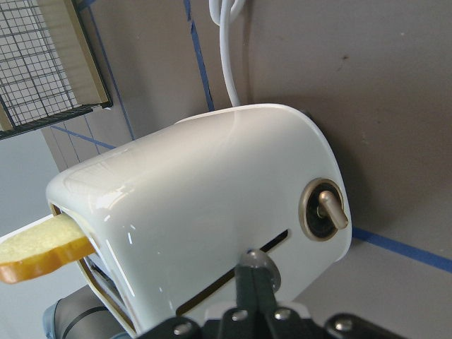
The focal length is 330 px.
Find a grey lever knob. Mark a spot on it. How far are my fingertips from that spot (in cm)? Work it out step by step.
Where the fingertips would meet: pixel (252, 290), depth ≈ 16.0 cm
Grey lever knob: pixel (330, 207), depth ≈ 19.3 cm
Ahead = object depth - fingertip depth = 19.3 - 16.0 = 3.3 cm
Right of the fingertips ≈ 4.8 cm
Down from the fingertips ≈ -3.6 cm
Total distance = √(ahead² + right² + down²) = √(3.3² + 4.8² + (-3.6)²) = 6.8 cm
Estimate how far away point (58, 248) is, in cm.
19.6
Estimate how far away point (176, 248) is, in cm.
15.6
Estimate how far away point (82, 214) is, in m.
0.174
